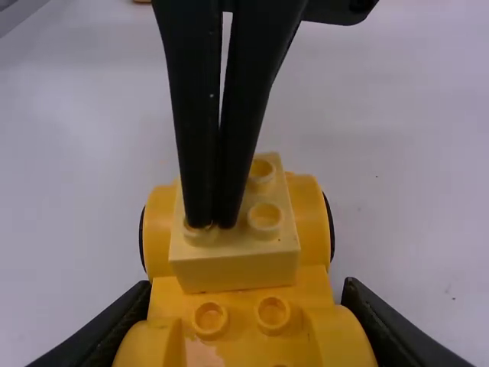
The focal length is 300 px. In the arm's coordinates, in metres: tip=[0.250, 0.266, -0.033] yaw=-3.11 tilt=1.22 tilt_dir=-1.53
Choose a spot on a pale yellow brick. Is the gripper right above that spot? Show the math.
Pale yellow brick: pixel (233, 267)
Spot straight below the gripper: (247, 296)
Gap right in the image ~ -0.002 m
Gap up in the image ~ -0.004 m
Image right, in the arm's axes = (cos(yaw), sin(yaw)) = (cos(-3.11), sin(-3.11)) = (-1.000, -0.032)
Image up, in the arm's axes = (-sin(yaw), cos(yaw)) = (0.032, -1.000)
Move = gap right * image right + gap up * image up = -0.002 * (-1.000, -0.032) + (-0.004) * (0.032, -1.000) = (0.002, 0.004) m
Goal = tip + move = (0.250, 0.266) + (0.002, 0.004) = (0.252, 0.270) m
Length of the move = sqrt(0.002**2 + 0.004**2) = 0.004 m
Lined up (within 0.02 m)? 0.004 < 0.02, so yes
